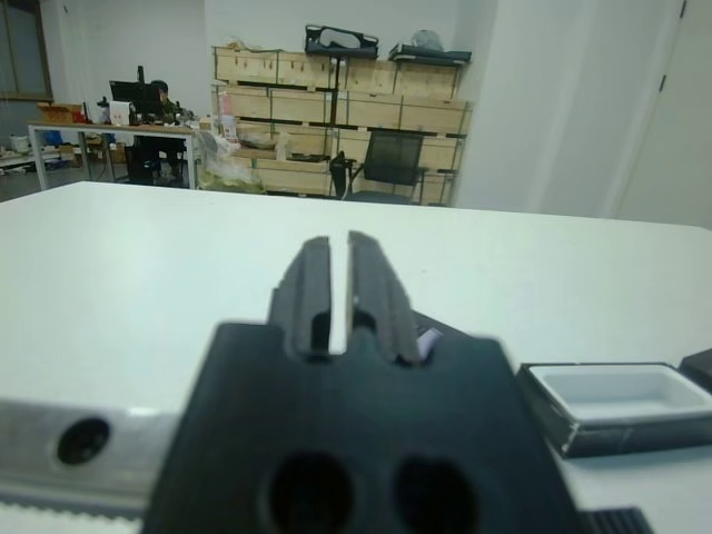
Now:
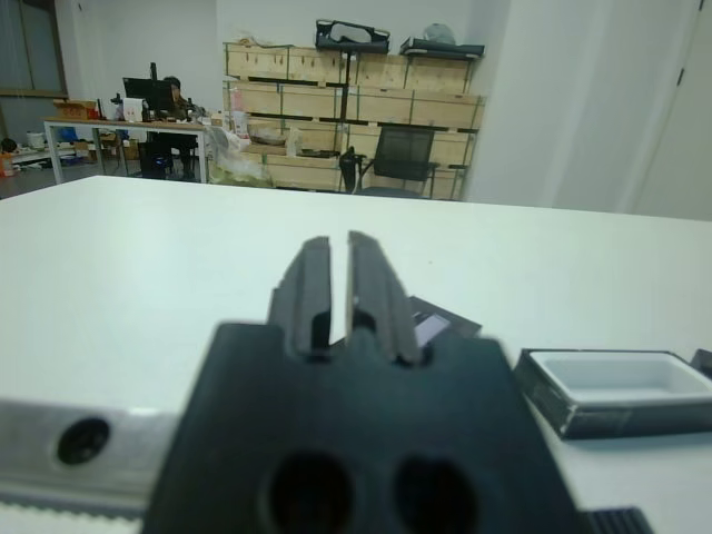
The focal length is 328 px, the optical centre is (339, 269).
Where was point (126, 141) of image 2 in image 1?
[112, 145]
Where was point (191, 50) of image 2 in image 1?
[180, 54]
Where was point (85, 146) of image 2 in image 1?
[70, 149]
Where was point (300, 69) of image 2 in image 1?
[290, 74]
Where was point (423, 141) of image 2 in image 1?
[412, 146]
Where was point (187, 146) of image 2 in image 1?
[175, 150]
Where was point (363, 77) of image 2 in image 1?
[352, 82]
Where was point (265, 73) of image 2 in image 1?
[254, 78]
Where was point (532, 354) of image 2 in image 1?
[531, 369]
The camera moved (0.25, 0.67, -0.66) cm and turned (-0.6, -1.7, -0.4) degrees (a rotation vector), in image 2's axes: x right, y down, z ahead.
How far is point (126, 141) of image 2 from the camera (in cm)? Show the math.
Match in image 1: (112, 145)
Lens distortion: small
With the camera's turn undone = (112, 145) rotated by (0.6, 1.7, 0.4) degrees = (126, 142)
Disparity in y = 142 − 141 = 1 px, too small to triangulate
Estimated depth ≈ 348.1 cm
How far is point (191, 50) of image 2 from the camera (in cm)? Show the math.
Match in image 1: (180, 54)
Lens distortion: small
With the camera's turn undone = (180, 54) rotated by (0.6, 1.7, 0.4) degrees = (192, 51)
Disparity in x = 192 − 191 = 1 px, too small to triangulate
Estimated depth ≈ 341.9 cm
